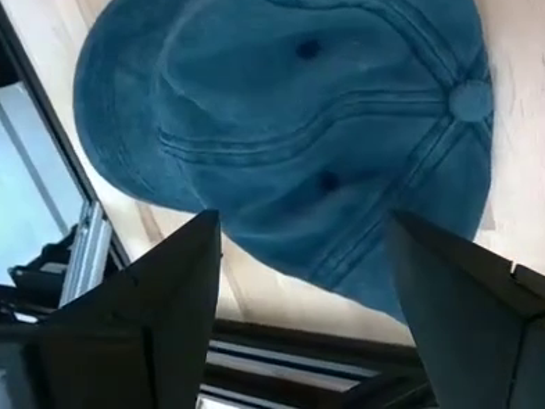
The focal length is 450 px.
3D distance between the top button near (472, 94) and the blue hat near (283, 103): 0.07 metres
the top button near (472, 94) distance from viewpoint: 0.17 metres
